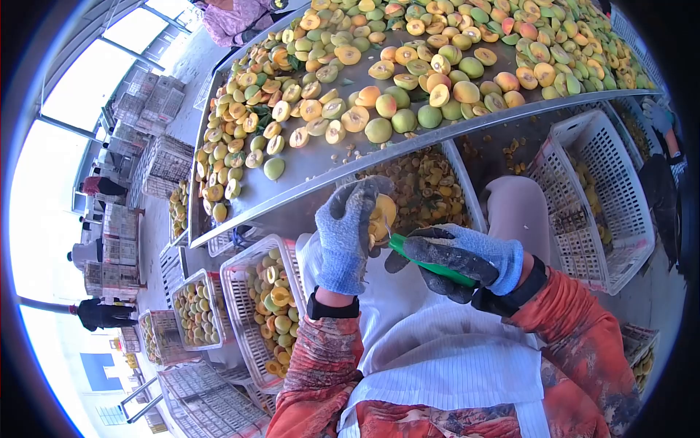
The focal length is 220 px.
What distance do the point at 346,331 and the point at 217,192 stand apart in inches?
26.42

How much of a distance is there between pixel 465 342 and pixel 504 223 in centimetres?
23.0

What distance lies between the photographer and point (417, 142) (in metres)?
0.398

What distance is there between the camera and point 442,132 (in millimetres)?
382

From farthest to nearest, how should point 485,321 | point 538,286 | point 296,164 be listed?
point 296,164 → point 485,321 → point 538,286

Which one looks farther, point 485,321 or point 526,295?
point 485,321

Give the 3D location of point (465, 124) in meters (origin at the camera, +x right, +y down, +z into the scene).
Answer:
(0.221, -0.197, 0.367)

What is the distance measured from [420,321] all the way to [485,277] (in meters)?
0.163

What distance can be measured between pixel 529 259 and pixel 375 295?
0.981ft

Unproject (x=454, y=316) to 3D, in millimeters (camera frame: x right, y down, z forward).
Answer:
(158, 141, 301)

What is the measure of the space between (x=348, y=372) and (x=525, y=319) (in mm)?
248

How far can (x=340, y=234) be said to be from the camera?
229 mm

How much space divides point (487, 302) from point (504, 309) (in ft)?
0.087

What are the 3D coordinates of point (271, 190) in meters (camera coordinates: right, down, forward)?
(-0.231, -0.098, 0.604)

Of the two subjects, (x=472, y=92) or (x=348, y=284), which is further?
(x=472, y=92)

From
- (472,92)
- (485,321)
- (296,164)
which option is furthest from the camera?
(296,164)

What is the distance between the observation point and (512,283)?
0.635ft

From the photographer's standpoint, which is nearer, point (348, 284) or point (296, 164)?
point (348, 284)

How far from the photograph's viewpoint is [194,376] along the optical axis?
646mm

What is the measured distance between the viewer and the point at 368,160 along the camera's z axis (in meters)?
0.430

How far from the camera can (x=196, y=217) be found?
719 mm

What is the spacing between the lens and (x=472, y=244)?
0.202 metres

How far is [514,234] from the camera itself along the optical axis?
315mm
